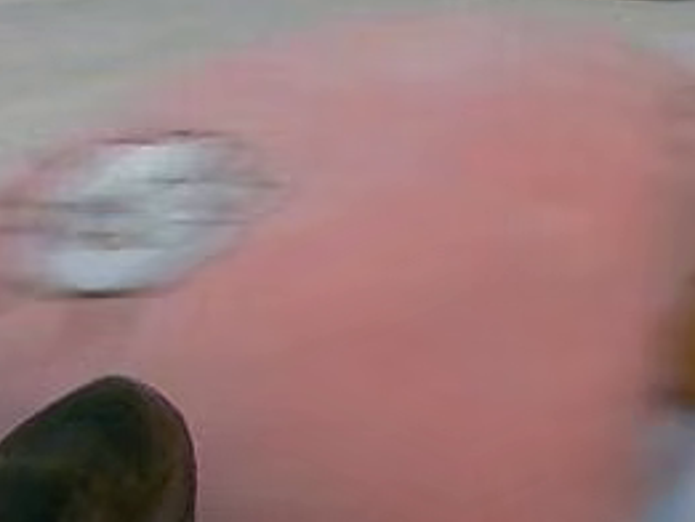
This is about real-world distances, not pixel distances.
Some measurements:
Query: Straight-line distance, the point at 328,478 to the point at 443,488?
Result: It's about 1in.
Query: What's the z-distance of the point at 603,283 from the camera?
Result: About 13in from the camera.
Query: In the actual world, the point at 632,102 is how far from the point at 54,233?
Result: 9in
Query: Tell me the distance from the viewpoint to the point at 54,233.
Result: It's 13in away.
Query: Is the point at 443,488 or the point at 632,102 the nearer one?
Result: The point at 443,488, it seems.
